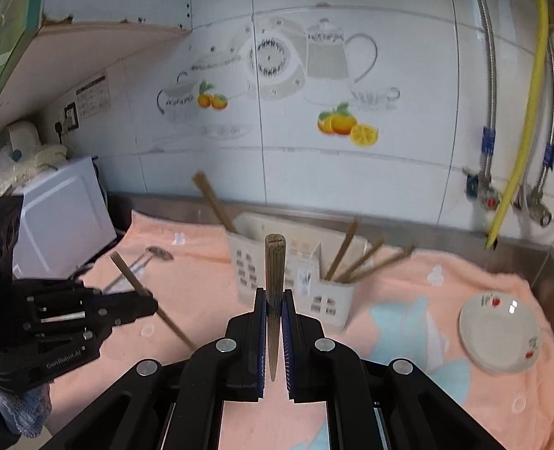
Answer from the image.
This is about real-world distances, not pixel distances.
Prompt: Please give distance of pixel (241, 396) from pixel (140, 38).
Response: roughly 50.8 cm

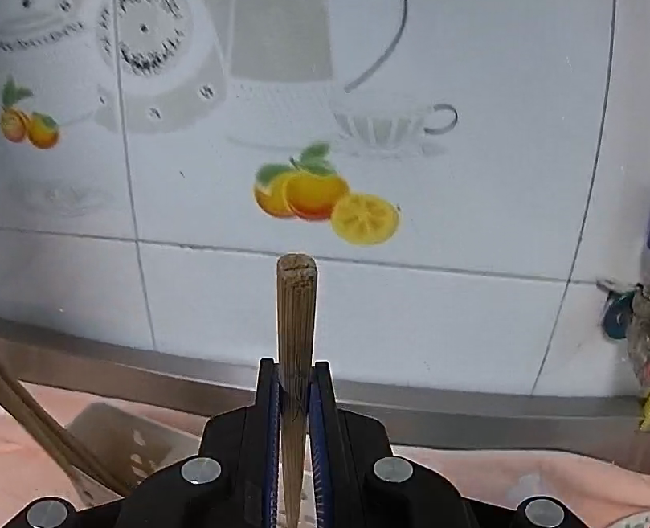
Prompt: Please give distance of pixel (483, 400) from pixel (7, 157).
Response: roughly 45.1 cm

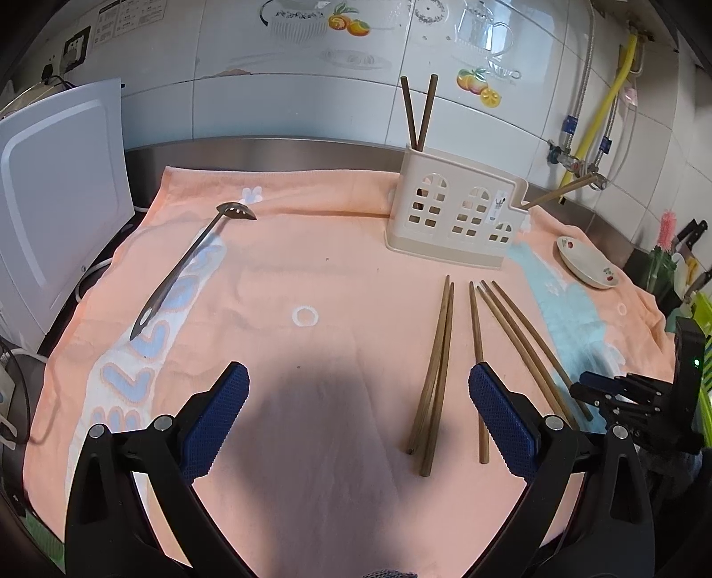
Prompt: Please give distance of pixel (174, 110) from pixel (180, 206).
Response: roughly 17.3 cm

